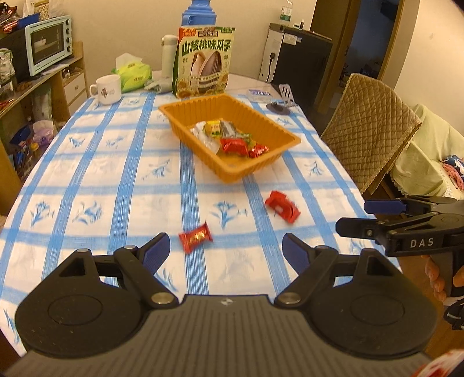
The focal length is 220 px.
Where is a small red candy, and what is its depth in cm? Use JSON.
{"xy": [195, 236], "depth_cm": 30.8}
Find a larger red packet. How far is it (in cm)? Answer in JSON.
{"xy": [282, 205], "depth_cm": 37.1}
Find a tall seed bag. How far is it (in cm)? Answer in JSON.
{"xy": [204, 62], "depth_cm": 61.3}
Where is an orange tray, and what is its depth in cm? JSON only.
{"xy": [232, 173], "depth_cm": 34.8}
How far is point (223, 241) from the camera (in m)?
0.327
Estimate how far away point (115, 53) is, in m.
1.097
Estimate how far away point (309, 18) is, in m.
1.010
